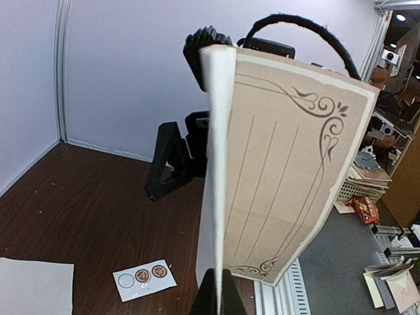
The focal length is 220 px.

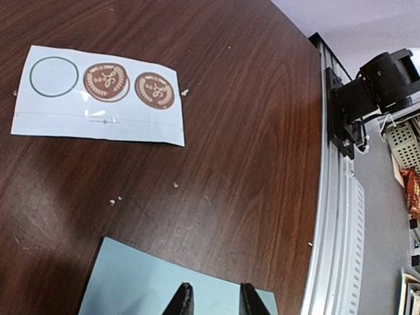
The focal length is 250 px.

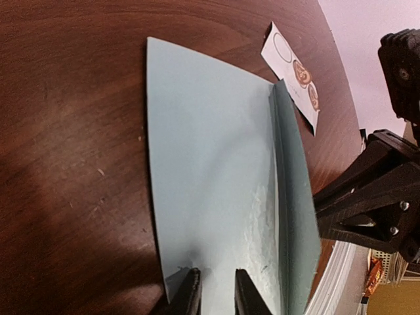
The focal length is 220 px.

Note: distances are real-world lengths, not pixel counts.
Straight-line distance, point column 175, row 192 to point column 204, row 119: 39 mm.
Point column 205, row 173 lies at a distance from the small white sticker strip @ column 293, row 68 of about 159 mm.
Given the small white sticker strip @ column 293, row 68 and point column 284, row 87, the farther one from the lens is the small white sticker strip @ column 293, row 68.
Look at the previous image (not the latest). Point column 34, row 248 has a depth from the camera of 96 mm.
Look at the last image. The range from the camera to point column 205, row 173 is 105 mm.
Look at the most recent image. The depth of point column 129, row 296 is 74 mm.
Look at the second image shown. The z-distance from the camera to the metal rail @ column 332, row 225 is 255 mm.
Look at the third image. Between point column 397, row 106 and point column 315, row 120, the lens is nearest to point column 397, row 106.
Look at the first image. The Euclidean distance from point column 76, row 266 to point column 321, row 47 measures 859 mm.
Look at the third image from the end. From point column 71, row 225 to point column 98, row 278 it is 159 mm.
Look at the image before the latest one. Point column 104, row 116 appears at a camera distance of 143 mm.
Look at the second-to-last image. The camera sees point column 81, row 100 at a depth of 136 mm.
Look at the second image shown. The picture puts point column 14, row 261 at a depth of 88 mm.
